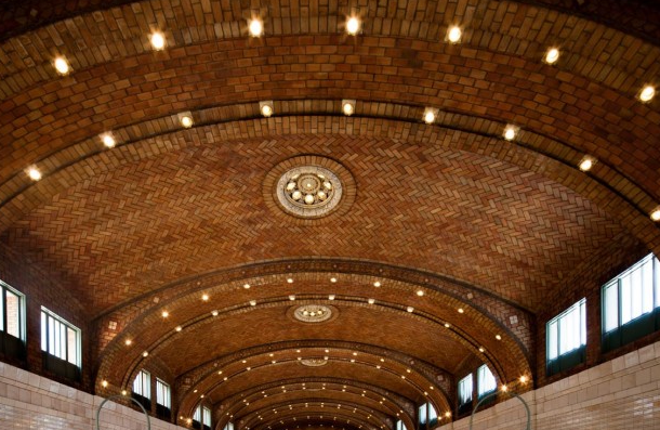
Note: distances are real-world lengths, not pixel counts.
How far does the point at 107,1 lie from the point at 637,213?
33.8 feet

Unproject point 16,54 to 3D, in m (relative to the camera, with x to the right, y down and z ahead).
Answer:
(-4.68, -2.39, 10.00)

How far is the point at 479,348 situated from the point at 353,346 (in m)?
9.31

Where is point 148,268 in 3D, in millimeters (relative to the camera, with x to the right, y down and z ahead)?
(-5419, 1586, 20113)

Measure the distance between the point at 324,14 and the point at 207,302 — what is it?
15757mm

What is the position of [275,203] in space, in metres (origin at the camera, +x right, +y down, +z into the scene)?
(-1.45, -0.32, 17.97)

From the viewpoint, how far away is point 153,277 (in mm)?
20751

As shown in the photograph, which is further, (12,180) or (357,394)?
(357,394)

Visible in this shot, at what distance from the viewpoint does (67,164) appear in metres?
12.8

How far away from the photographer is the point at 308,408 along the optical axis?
58.5 m

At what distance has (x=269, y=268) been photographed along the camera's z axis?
71.6ft

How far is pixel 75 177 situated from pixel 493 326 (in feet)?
46.7

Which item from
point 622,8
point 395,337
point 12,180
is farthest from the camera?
point 395,337

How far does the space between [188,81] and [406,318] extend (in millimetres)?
18434

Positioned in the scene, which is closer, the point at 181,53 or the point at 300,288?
the point at 181,53

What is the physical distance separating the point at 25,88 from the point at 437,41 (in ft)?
21.4

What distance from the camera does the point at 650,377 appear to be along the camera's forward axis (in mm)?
14606

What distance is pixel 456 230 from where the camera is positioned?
60.8 feet

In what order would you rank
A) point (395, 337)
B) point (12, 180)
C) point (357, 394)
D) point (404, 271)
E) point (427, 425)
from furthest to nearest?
point (357, 394)
point (427, 425)
point (395, 337)
point (404, 271)
point (12, 180)

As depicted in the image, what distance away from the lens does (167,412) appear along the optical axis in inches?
1266

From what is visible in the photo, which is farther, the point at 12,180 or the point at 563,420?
the point at 563,420

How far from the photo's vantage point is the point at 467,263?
795 inches

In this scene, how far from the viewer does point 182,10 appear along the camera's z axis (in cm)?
989
